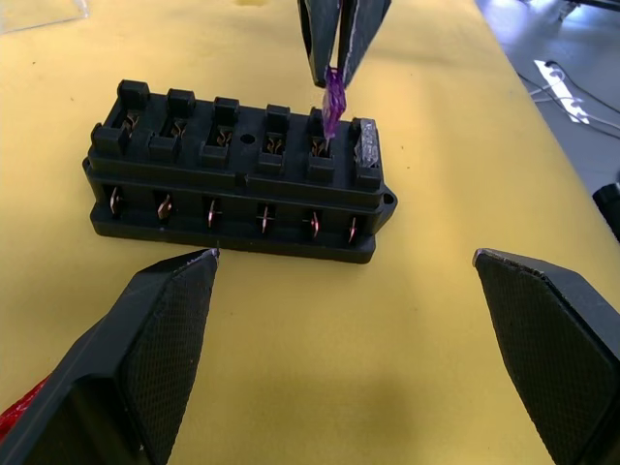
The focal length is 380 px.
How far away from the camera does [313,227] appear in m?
0.13

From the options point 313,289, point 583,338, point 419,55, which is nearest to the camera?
point 583,338

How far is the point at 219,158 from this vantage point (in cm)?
11.4

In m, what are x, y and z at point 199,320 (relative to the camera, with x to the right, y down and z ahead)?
(-0.025, 0.020, 0.087)

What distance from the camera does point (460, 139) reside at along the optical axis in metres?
0.18

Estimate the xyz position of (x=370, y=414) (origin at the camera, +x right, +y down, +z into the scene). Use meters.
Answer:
(0.017, 0.050, 0.104)

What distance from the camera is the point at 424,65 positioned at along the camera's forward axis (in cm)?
22.1

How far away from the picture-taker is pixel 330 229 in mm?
129

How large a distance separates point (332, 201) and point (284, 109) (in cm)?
3.6

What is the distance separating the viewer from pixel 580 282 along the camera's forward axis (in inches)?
2.81

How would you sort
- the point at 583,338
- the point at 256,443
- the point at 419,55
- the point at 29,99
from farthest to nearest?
1. the point at 419,55
2. the point at 29,99
3. the point at 256,443
4. the point at 583,338

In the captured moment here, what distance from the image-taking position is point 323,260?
13.3cm

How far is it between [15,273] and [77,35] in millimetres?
137

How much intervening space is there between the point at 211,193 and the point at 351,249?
0.159 ft

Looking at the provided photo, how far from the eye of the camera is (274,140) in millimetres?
130

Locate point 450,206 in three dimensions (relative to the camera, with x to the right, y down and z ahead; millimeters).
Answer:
(57, -10, 154)

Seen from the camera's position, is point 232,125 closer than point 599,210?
Yes

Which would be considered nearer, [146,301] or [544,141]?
[146,301]

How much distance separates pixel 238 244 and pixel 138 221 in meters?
0.03

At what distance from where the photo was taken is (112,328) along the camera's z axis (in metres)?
0.06

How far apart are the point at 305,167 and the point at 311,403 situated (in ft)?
0.23

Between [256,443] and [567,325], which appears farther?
[256,443]
